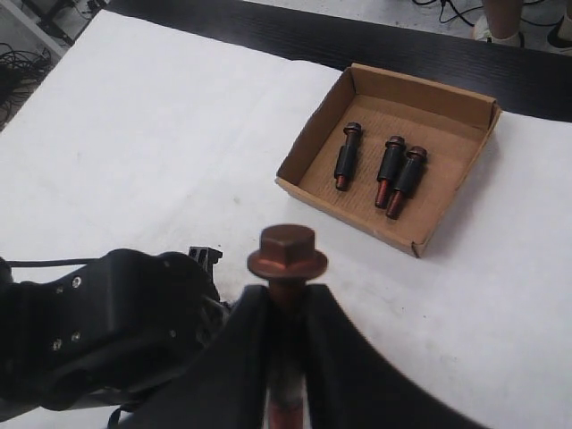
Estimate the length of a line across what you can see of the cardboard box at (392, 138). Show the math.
Physical size: about 15.7 cm
Opposite edges: (344, 222), (425, 81)
Size in the image = sqrt((425 - 344)^2 + (222 - 81)^2) = 163 px
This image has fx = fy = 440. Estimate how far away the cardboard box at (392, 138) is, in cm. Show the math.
Depth = focal length * physical size / size in the image = 440 * 15.7 / 163 = 42.4 cm
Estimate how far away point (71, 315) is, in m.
0.206
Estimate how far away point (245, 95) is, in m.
0.554
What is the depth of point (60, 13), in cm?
224.7
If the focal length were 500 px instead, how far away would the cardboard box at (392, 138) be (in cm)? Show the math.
Depth = focal length * physical size / size in the image = 500 * 15.7 / 163 = 48.2 cm
